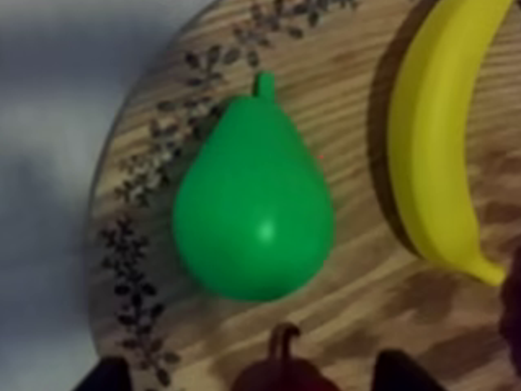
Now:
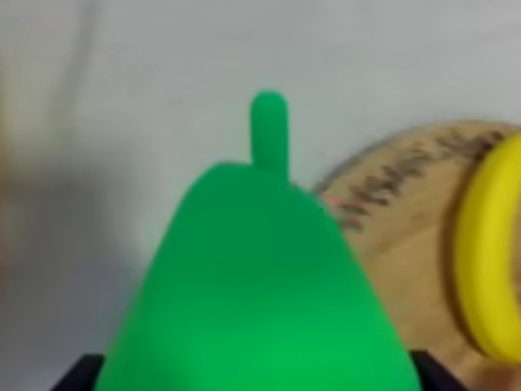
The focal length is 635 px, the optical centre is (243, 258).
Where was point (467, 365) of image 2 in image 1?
[394, 266]
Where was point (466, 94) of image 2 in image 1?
out of view
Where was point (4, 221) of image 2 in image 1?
out of view
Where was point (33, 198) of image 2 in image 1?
out of view
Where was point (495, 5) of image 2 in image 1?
out of view
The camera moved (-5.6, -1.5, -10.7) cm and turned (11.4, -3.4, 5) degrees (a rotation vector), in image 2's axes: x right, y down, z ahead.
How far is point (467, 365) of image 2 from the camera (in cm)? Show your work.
In image 1: (394, 266)
Lens distortion: too large to triangulate
Depth ≈ 41.3 cm
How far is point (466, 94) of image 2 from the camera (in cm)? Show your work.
In image 1: out of view, so can't triangulate
Depth ≈ 42.9 cm
